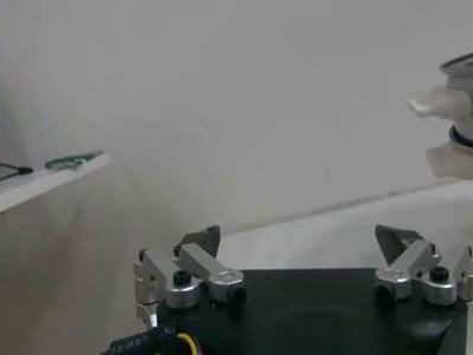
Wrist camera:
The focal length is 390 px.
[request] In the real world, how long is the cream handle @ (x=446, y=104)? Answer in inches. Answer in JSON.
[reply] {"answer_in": 2.5}
